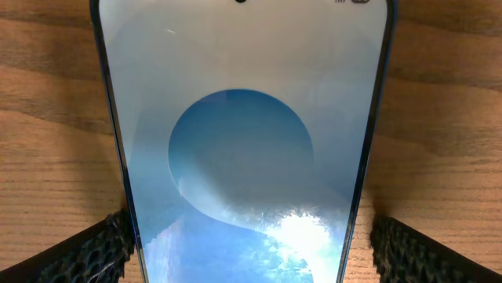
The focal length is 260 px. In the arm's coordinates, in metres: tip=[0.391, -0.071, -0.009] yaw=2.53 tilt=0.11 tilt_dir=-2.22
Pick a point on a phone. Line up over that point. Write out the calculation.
Phone: pixel (244, 141)
Going straight down, the gripper lands at: (250, 232)
Offset right in the picture ≈ -0.001 m
Offset up in the picture ≈ 0.038 m
Picture right, in the arm's axes = (cos(yaw), sin(yaw)) = (cos(2.53), sin(2.53)) = (-0.819, 0.574)
Picture up, in the arm's axes = (-sin(yaw), cos(yaw)) = (-0.574, -0.819)
Move = offset right · picture right + offset up · picture up = -0.001 · (-0.819, 0.574) + 0.038 · (-0.574, -0.819) = (-0.021, -0.032) m
Target = tip + move = (0.391, -0.071) + (-0.021, -0.032) = (0.370, -0.103) m
Distance to move = √((-0.021)² + (-0.032)²) = 0.038 m
Lined up to begin with (within 0.02 m)? 0.038 ≥ 0.02, so no
